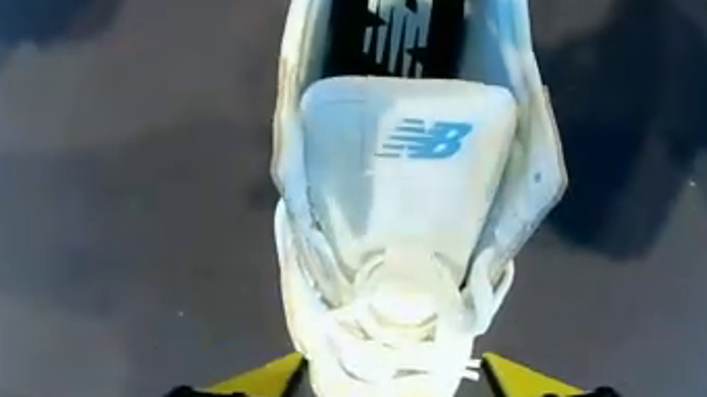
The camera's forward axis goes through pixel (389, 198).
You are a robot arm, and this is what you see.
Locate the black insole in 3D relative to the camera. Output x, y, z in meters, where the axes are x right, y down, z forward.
(0.000, -0.079, 0.183)
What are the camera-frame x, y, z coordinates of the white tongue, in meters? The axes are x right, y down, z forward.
(0.002, -0.013, 0.129)
